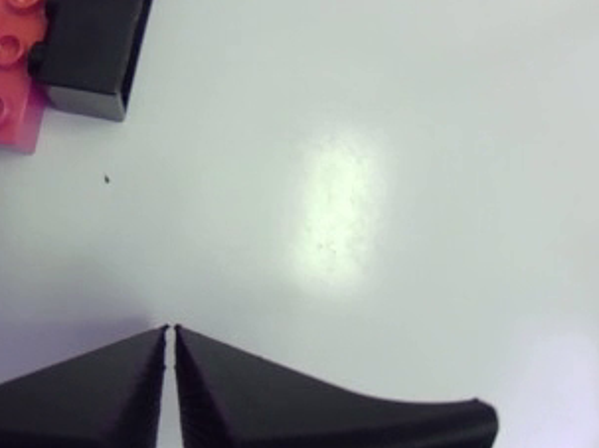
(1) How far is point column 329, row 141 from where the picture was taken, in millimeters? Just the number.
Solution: 137
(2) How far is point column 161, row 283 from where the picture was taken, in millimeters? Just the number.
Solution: 122
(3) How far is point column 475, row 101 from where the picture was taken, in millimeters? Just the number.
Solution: 158
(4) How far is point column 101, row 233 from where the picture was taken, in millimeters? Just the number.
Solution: 115
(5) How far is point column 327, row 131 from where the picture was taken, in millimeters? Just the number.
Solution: 137
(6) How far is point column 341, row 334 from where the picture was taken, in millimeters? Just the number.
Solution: 141
